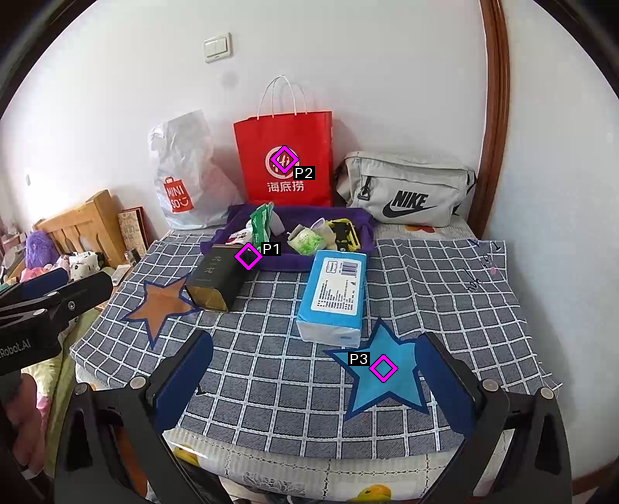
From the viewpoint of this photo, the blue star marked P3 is 11.9 inches away.
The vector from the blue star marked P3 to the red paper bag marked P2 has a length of 19.5 inches.
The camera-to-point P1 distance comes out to 18.2 inches.
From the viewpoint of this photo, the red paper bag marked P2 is 21.2 inches away.
